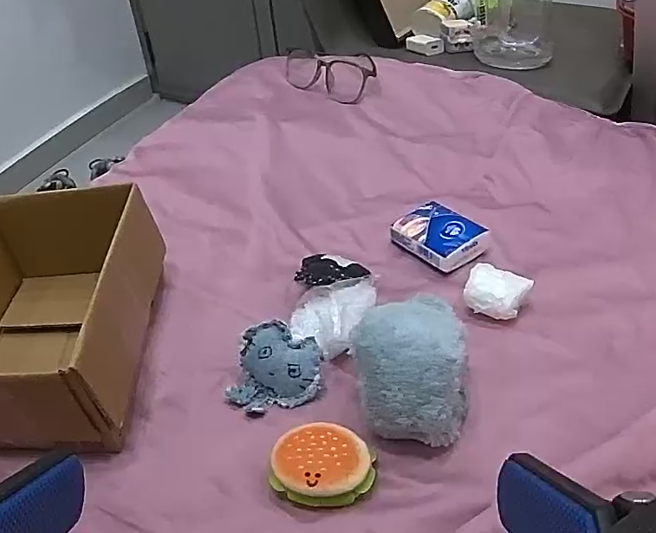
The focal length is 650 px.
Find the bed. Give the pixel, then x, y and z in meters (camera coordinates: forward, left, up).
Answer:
(616, 283), at (0.485, -0.233, -0.012)

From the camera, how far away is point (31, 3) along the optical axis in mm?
1453

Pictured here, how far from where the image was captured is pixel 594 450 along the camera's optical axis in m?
0.360

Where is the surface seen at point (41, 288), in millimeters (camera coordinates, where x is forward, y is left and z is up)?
(562, 267, -18)

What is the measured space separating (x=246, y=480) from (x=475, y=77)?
55.6 cm

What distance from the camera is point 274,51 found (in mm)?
1583

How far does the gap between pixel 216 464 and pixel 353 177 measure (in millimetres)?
331

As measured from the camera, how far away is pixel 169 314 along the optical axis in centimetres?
52.8

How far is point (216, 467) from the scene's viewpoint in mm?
410

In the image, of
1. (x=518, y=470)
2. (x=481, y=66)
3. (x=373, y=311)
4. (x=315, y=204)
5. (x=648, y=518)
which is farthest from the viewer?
(x=481, y=66)

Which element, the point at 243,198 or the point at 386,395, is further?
the point at 243,198

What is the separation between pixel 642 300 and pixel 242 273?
1.095 ft

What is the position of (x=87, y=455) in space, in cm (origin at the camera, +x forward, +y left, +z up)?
(43.1, 17.3, -13.6)

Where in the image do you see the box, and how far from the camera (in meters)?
(44,326), 0.522 meters

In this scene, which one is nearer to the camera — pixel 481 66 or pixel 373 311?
pixel 373 311

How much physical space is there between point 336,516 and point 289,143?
433 millimetres

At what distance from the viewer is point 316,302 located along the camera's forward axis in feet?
1.579

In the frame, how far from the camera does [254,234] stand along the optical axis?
23.23 inches

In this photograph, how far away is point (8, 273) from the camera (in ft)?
1.813
